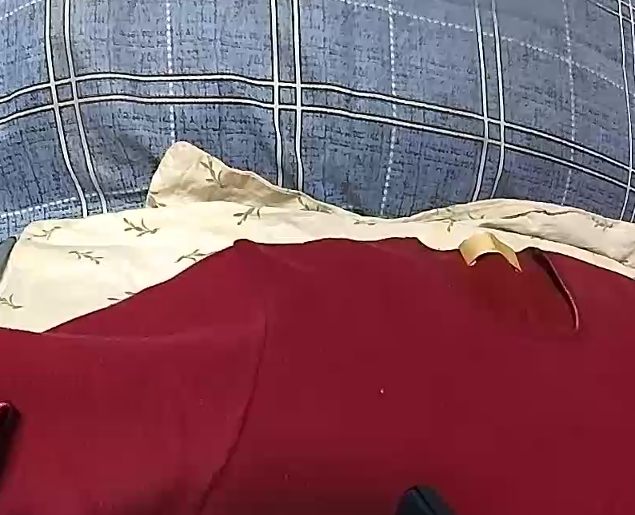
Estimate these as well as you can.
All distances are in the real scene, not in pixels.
Distance (pixel <216, 507>, pixel <198, 5>): 299 mm
Distance (pixel <132, 501>, pixel <320, 299>): 119 mm
Distance (pixel <420, 171>, pixel <515, 72>): 116 mm
pixel <320, 299> depth (from camera): 213 mm
farther item, pixel <420, 171> vs pixel <132, 501>: Pixel <420, 171>
pixel <198, 5> z distance from camera: 294 mm
closer: pixel <216, 507> or pixel <576, 244>: Pixel <216, 507>
